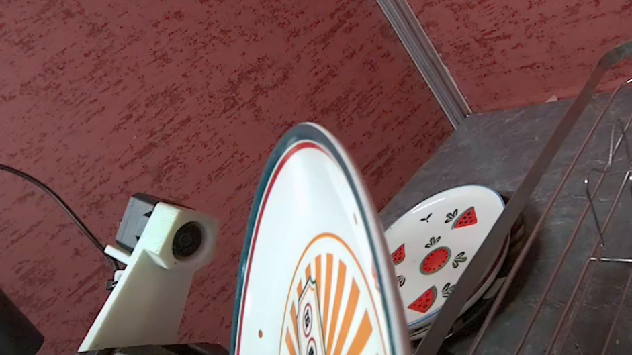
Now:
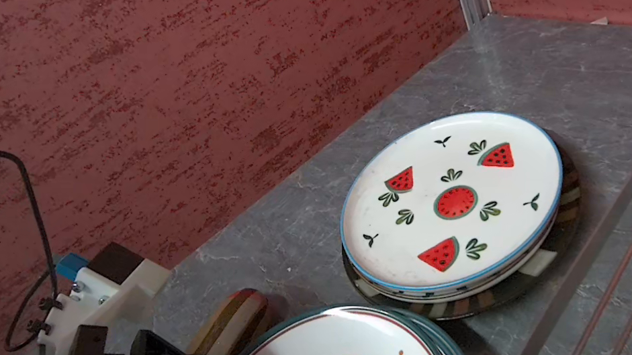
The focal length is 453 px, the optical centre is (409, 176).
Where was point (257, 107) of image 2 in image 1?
hidden
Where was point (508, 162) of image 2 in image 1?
[473, 221]
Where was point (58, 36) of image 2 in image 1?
hidden
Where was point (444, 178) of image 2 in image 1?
[427, 245]
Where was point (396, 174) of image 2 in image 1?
[392, 252]
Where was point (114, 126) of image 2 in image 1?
hidden
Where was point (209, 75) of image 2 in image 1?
[246, 210]
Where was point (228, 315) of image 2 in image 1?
out of view
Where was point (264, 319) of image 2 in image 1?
out of view
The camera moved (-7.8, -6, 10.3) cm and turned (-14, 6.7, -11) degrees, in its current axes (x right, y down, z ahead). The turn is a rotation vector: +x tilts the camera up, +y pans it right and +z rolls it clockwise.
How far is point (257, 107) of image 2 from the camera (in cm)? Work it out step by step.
Match in image 1: hidden, so can't triangulate
Depth ≈ 63.0 cm
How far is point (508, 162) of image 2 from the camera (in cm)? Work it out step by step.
Match in image 1: (473, 221)
Lens distortion: small
With the camera's turn undone = (473, 221) rotated by (14, -6.7, 11) degrees = (421, 117)
Shift in x = 421 - 508 = -87 px
Pixels from centre = 421 - 409 = 12 px
Depth = (focal length * move right - pixels from centre * move ahead) / shift = (453 * (-7.8) - 12 * 10.3) / (-87) = (-3533.4 - 123.6) / (-87) = -3657 / (-87) = 42.0 cm
